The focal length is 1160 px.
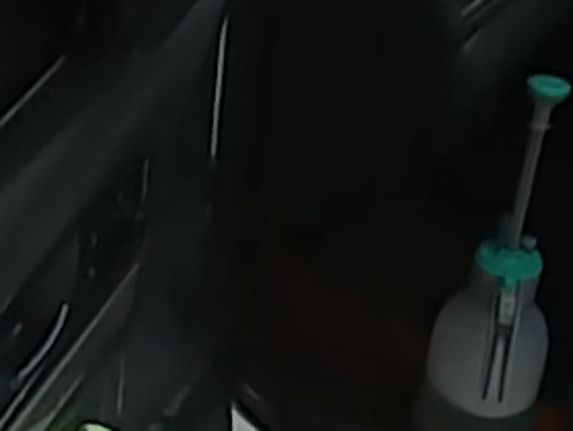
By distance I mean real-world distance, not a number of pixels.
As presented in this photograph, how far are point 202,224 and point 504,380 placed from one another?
0.35 meters

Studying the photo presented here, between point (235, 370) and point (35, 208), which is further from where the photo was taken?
point (235, 370)

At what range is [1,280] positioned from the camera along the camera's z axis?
62.6cm

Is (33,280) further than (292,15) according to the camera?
No

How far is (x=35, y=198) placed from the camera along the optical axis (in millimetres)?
617

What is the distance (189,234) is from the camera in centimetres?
111.0

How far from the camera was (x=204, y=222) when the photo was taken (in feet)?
3.67

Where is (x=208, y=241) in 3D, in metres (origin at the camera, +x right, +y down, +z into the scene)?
(-0.076, 0.025, 1.131)

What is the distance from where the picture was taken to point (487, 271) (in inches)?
47.76

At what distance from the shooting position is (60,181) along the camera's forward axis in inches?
24.44

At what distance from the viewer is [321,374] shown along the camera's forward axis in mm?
1254

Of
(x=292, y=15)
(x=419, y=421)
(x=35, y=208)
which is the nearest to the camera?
(x=35, y=208)

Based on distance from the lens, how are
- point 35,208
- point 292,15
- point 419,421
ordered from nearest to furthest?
point 35,208 → point 292,15 → point 419,421

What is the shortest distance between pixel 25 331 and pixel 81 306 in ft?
0.11

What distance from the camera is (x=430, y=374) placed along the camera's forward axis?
4.183 feet

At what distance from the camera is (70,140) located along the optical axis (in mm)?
628

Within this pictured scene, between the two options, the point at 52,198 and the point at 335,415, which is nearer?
the point at 52,198

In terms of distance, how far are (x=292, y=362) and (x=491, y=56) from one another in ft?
1.24

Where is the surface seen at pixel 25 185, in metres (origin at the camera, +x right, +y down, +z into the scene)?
(-0.139, -0.016, 0.611)

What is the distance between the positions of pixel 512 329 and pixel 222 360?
0.971ft

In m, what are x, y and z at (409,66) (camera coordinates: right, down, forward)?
(0.125, -0.152, 1.197)

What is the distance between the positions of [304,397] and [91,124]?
64.9 cm

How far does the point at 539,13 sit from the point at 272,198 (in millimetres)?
377
